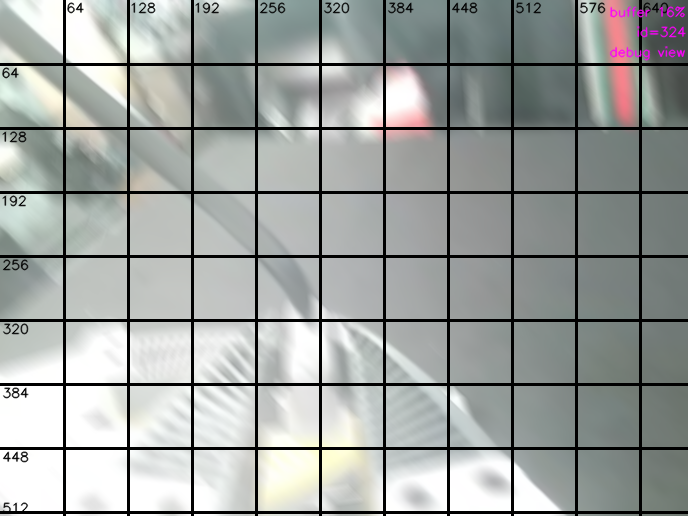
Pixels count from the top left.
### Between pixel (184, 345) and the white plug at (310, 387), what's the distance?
0.107 meters

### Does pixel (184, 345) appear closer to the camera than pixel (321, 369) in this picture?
nope

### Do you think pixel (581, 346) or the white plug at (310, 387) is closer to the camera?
the white plug at (310, 387)

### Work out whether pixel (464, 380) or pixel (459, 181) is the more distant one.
pixel (459, 181)

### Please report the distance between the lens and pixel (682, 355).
0.247 meters

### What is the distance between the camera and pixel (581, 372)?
0.259 meters

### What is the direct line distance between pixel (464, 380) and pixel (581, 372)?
0.060 meters

